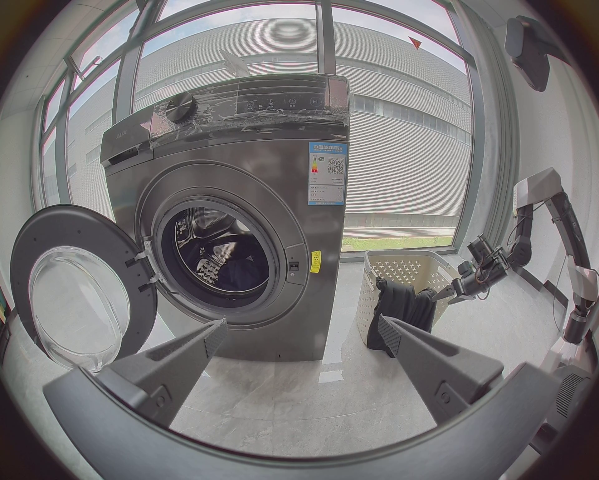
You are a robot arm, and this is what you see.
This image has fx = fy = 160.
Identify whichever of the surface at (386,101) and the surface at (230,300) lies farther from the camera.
The surface at (386,101)
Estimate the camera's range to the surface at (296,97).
About 206 millimetres
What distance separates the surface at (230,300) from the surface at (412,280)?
About 801 millimetres
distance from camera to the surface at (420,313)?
About 425 millimetres
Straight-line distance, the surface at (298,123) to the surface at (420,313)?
About 615 millimetres
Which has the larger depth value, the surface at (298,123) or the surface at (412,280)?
The surface at (412,280)
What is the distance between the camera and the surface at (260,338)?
About 456 millimetres
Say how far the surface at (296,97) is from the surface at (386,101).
About 1095 millimetres
